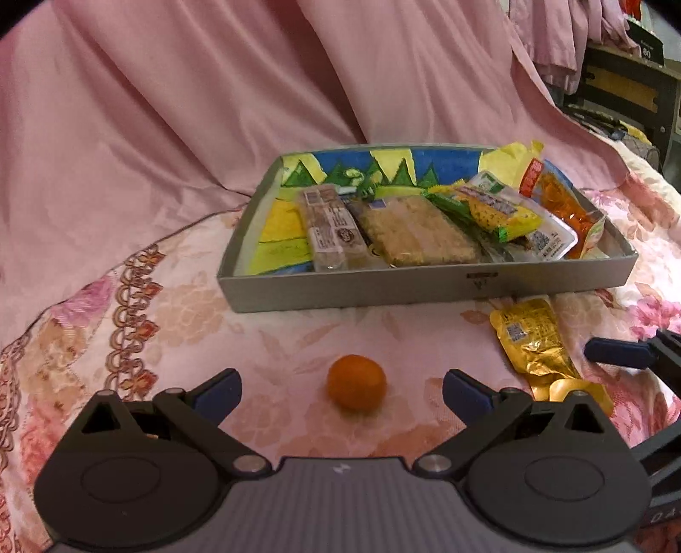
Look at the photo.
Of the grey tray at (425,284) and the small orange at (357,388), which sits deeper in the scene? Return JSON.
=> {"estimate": "grey tray"}
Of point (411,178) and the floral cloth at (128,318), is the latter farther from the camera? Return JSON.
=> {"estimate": false}
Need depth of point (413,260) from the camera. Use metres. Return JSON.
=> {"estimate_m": 0.210}
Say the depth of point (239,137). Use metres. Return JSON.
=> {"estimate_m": 0.366}
